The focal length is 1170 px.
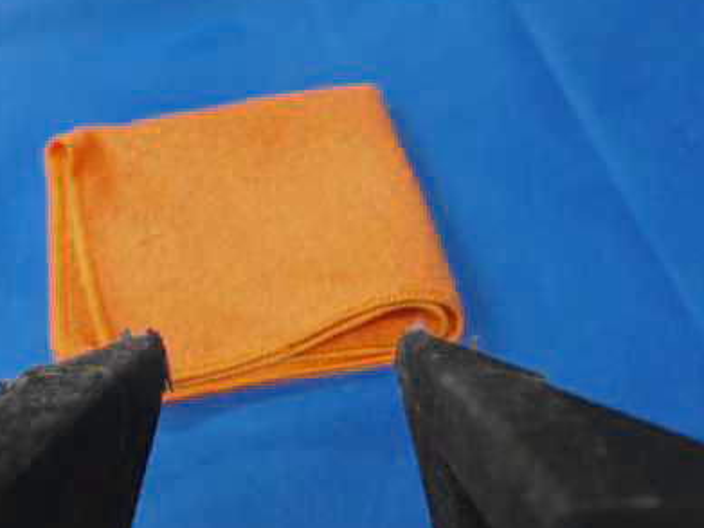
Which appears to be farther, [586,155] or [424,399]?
[586,155]

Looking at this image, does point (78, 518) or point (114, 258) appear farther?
point (114, 258)

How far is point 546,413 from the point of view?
0.365ft

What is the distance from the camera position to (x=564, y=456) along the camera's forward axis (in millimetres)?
99

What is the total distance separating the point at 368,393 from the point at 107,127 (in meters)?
0.173

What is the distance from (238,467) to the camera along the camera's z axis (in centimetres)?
39.1

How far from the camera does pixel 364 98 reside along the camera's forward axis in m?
0.504

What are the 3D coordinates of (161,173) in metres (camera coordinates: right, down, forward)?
(-0.078, -0.037, 0.479)

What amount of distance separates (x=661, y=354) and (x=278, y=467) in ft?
0.464

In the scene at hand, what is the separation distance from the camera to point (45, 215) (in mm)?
485

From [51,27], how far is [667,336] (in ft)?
1.109

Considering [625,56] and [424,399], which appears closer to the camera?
[424,399]

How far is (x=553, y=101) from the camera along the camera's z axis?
1.700 ft

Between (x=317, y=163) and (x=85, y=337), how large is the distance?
0.395 feet

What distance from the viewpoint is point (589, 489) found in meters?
0.091

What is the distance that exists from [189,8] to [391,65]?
0.375 ft

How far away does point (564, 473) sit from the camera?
0.310 ft

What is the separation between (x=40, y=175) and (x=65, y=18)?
119 millimetres

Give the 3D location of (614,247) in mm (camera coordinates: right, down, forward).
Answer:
(101, -6, 455)

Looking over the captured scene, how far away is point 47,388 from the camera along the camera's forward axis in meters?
0.121

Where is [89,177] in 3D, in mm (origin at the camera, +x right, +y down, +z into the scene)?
(-108, -35, 477)
